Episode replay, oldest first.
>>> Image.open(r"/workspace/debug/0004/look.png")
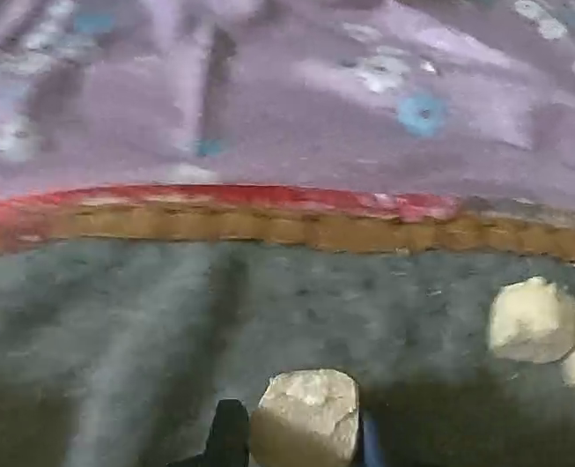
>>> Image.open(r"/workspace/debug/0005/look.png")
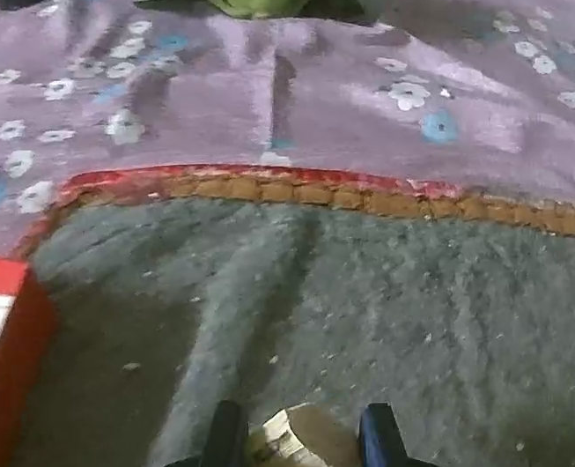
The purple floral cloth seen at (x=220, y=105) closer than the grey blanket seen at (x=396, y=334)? no
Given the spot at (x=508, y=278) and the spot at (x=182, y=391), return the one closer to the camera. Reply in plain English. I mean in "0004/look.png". The spot at (x=182, y=391), it seems.
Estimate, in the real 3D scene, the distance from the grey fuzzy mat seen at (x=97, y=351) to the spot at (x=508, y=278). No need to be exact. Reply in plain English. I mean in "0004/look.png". My estimate is 13 centimetres.
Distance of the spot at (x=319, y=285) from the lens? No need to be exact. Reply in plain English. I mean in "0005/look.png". Approximately 21 centimetres.
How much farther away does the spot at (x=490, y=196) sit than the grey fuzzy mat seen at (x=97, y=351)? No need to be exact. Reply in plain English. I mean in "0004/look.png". Around 4 centimetres, I think.
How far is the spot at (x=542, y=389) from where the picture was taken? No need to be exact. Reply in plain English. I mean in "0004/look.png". The spot at (x=542, y=389) sits about 14 centimetres away.
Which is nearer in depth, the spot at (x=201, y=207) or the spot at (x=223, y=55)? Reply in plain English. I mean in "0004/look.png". The spot at (x=201, y=207) is closer.
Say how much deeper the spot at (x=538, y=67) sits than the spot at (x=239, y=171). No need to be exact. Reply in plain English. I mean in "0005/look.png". 12 centimetres more distance.
